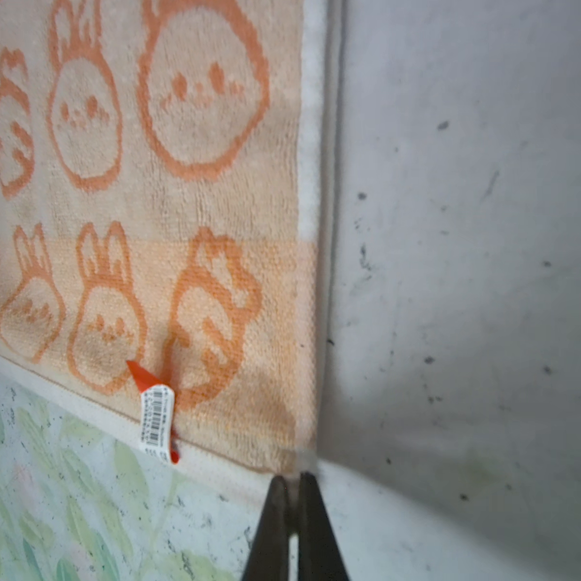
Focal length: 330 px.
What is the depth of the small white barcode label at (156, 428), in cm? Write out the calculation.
Actual size ≈ 3.0 cm
Opposite edges: (156, 456), (158, 384)
Size in the image = √((158 − 156)² + (456 − 384)²) = 72 px
Depth = focal length × actual size ÷ size in the image = 330 × 3.0 ÷ 72 = 13.8 cm
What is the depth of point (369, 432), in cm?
9.7
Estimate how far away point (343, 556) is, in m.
0.11
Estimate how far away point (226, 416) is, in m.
0.11
